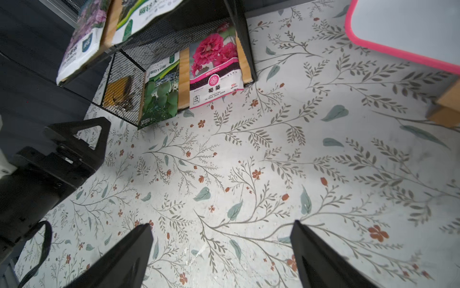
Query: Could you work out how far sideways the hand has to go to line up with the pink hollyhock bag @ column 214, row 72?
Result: left 2.0 cm
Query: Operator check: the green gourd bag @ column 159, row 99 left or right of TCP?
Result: left
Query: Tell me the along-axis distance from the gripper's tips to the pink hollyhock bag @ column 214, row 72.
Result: about 28.9 cm
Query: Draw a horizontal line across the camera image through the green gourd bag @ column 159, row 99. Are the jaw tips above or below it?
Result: below
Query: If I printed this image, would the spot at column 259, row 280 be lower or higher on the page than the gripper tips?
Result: lower
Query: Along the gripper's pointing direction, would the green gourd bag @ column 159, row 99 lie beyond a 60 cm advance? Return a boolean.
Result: false
